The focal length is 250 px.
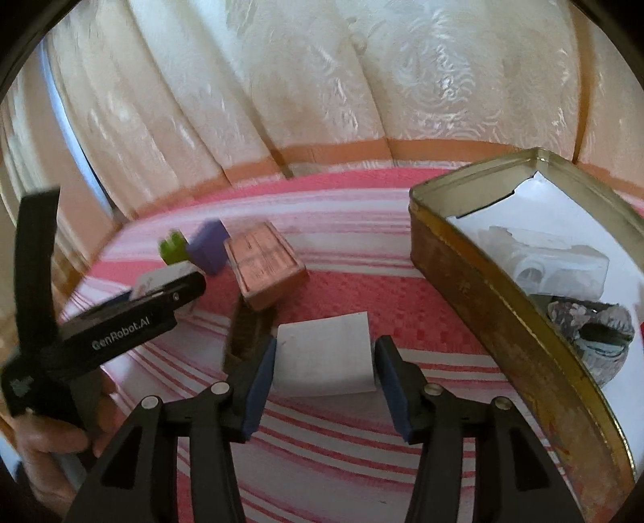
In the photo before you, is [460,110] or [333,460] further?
[460,110]

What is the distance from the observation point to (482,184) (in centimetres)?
16.3

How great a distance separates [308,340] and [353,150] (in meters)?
0.248

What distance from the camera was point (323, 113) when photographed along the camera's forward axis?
243 mm

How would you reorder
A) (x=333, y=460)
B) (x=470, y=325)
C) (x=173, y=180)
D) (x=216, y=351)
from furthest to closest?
1. (x=173, y=180)
2. (x=216, y=351)
3. (x=470, y=325)
4. (x=333, y=460)

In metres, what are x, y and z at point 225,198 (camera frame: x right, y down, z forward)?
(-0.150, -0.119, 0.341)

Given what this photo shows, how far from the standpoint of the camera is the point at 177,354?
0.544 ft

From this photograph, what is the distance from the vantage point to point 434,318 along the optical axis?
0.137 metres

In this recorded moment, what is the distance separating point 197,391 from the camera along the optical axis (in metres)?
0.140

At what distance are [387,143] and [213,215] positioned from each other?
9.89 inches

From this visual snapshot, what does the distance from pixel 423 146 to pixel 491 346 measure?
24.4 cm

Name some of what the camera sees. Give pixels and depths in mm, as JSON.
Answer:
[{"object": "gold tin", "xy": [503, 322], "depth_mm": 90}]

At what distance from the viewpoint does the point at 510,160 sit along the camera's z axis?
6.19 inches

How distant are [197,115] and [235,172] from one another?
0.109 metres

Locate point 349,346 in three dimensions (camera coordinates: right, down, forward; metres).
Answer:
(0.011, 0.031, 0.108)

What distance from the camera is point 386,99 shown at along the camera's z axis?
22.1cm

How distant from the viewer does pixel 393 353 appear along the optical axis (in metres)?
0.097

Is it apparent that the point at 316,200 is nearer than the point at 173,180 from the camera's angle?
Yes
